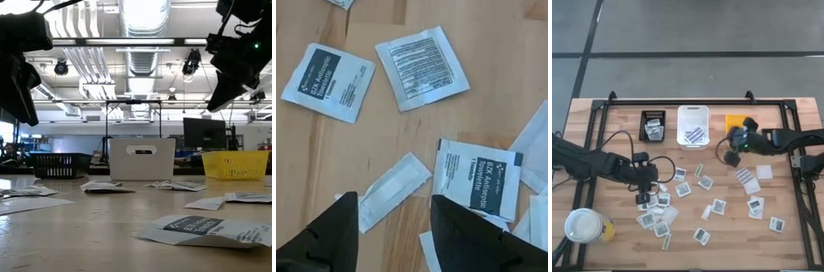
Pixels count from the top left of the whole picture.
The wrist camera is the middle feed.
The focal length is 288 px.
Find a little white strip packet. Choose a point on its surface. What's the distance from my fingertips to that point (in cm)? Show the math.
Where the fingertips would meet: pixel (397, 206), depth ~ 11.0 cm
Little white strip packet: pixel (390, 189), depth ~ 19.4 cm
Forward = object depth - fingertip depth = 19.4 - 11.0 = 8.4 cm
Right of the fingertips ~ 0.3 cm
Down from the fingertips ~ 0.3 cm
Distance = sqrt(forward**2 + right**2 + down**2) = sqrt(8.4**2 + 0.3**2 + 0.3**2) = 8.4 cm
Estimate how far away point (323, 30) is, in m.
0.220
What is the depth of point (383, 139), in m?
0.201
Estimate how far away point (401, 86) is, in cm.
20.7
